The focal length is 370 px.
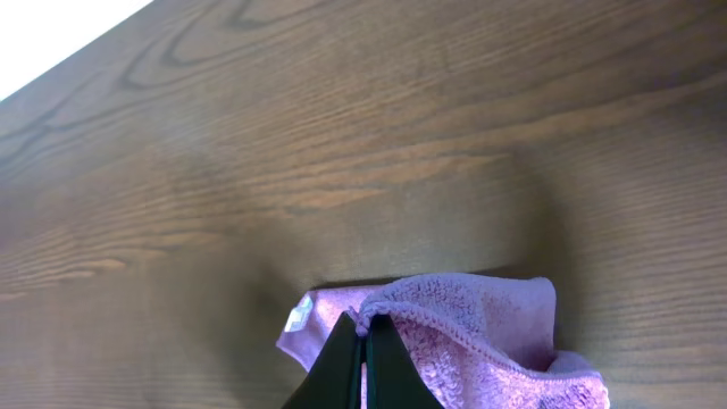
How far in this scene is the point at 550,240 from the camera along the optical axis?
26.2 cm

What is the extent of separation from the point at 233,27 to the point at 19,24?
35.3 cm

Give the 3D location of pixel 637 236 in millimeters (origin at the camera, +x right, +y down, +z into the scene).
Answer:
(184, 22, 241)

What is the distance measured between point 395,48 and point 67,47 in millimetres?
538

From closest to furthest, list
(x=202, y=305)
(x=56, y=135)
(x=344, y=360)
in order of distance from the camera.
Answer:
(x=344, y=360) < (x=202, y=305) < (x=56, y=135)

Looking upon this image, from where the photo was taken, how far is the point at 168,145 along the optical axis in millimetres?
445

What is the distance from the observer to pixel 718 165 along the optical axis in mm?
229

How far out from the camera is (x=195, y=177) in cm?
41.7

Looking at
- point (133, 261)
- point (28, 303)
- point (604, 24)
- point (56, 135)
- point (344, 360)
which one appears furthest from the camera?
point (56, 135)

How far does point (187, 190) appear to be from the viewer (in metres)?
0.420

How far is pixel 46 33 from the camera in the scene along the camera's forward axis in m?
0.536

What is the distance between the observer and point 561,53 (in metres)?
0.276

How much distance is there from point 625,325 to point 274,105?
352mm

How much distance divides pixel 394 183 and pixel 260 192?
144 millimetres

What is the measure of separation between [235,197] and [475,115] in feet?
0.823

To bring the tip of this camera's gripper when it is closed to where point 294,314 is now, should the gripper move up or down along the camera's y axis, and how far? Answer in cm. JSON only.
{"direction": "down", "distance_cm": 6.3}

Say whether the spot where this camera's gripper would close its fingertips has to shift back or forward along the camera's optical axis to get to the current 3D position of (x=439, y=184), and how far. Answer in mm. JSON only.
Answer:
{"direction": "forward", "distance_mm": 206}

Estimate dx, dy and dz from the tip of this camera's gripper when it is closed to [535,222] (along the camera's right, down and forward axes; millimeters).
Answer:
(128, -21, 173)

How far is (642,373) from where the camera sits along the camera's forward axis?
230 millimetres

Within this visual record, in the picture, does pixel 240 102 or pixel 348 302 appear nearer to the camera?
pixel 348 302

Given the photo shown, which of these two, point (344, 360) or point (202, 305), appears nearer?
point (344, 360)

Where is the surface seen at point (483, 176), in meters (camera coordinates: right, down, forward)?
(0.096, -0.020, 0.288)

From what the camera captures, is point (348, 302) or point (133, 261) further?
point (133, 261)

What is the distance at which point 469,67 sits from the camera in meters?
0.304

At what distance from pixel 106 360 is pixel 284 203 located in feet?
1.003

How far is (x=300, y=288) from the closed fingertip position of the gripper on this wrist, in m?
0.257

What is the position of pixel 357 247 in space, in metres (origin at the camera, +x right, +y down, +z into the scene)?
(-0.003, 0.039, 0.324)
